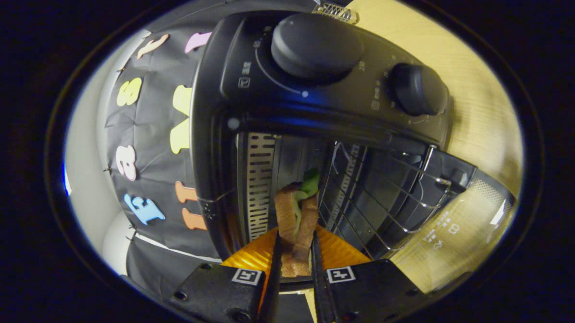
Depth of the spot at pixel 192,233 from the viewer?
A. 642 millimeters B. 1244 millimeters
A. 642 millimeters
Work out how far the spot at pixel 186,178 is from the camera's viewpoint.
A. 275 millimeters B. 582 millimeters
B. 582 millimeters
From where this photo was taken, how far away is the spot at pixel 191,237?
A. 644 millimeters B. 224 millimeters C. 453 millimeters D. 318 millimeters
A. 644 millimeters
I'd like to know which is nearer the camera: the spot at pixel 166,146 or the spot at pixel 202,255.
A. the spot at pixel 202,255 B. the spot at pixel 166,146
B. the spot at pixel 166,146
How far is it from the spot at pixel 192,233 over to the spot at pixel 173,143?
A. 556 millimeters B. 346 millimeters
A. 556 millimeters
